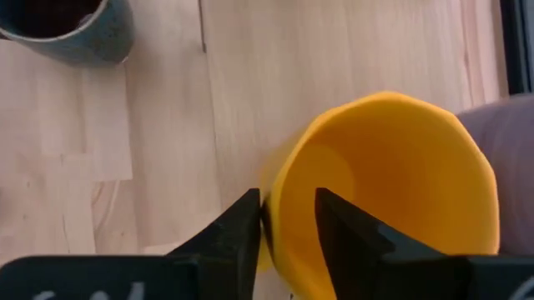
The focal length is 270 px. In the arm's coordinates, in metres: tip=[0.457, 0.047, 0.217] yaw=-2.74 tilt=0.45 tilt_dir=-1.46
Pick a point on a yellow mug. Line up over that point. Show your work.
Yellow mug: pixel (392, 192)
Spot straight below the gripper: (247, 179)
Offset right in the image ~ 0.063 m
Offset up in the image ~ -0.001 m
Image right, in the arm's axes = (cos(yaw), sin(yaw)) = (cos(-2.74), sin(-2.74)) = (-0.920, -0.391)
Image up, in the arm's axes = (-sin(yaw), cos(yaw)) = (0.391, -0.920)
Move = offset right * image right + offset up * image up = 0.063 * (-0.920, -0.391) + (-0.001) * (0.391, -0.920) = (-0.058, -0.024) m
New position = tip + move = (0.457, 0.047) + (-0.058, -0.024) = (0.399, 0.023) m
Length of the move = sqrt((-0.058)**2 + (-0.024)**2) = 0.063 m
Lined up before moving (within 0.02 m)? 0.063 >= 0.02, so no
